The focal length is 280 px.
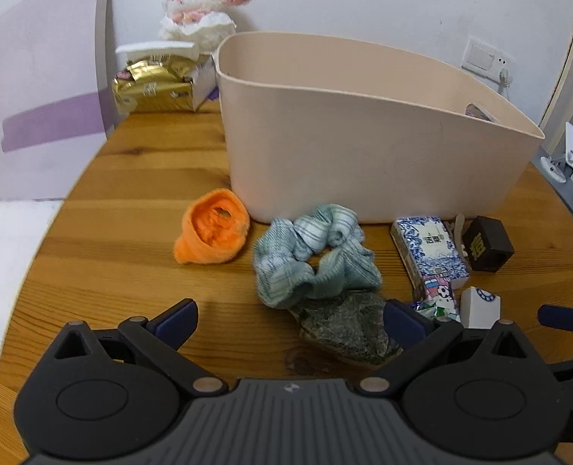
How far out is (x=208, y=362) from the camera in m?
0.154

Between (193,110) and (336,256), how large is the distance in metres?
0.313

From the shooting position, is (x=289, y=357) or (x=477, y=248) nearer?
(x=289, y=357)

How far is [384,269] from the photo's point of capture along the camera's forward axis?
20.8 cm

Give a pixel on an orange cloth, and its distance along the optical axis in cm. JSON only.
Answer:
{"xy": [211, 226], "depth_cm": 20.3}

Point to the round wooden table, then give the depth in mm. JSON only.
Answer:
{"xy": [139, 275], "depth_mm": 189}

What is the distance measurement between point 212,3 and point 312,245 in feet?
1.423

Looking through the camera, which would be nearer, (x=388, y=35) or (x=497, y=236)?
(x=497, y=236)

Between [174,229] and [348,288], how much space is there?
0.469 feet

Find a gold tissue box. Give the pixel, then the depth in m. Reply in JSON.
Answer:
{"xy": [158, 87], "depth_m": 0.330}

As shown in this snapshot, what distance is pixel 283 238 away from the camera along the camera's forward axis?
186 millimetres

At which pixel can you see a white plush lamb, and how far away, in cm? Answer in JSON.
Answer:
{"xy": [199, 16], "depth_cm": 34.4}

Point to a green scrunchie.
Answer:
(314,252)

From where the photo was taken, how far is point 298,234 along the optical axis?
18.9 cm

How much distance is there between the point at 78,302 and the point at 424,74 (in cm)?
45.1

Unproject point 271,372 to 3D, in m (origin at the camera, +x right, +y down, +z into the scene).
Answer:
(-0.009, 0.082, 0.153)

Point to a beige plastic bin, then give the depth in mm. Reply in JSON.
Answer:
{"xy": [367, 138], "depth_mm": 155}

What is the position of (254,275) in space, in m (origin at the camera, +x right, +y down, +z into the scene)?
(-0.022, 0.030, 0.197)

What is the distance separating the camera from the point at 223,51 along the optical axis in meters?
0.209

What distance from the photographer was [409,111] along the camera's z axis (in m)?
0.139

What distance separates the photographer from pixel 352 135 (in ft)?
0.503

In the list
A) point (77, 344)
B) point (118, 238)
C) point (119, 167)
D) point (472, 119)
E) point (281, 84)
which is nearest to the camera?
point (77, 344)

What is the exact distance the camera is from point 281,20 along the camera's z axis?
1.478 feet
